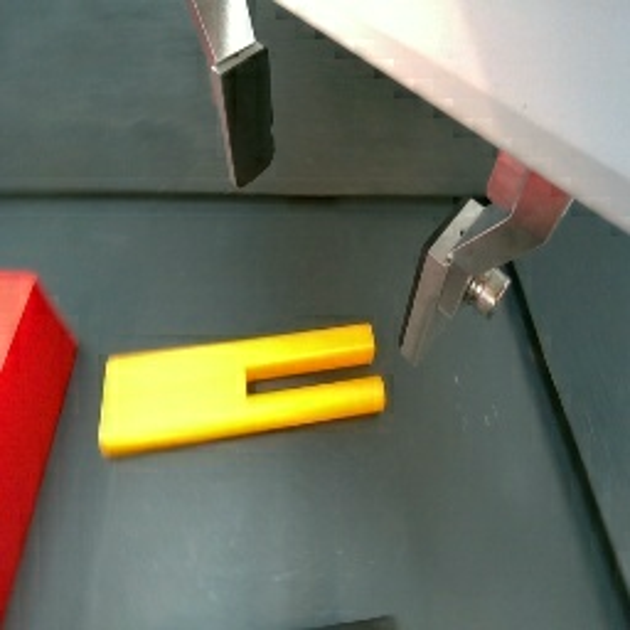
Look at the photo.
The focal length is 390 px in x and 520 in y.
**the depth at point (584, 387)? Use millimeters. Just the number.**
213

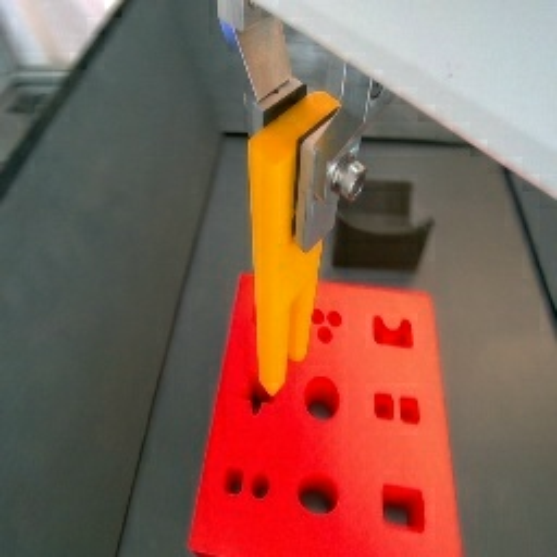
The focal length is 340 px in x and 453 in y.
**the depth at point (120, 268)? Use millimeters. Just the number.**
413

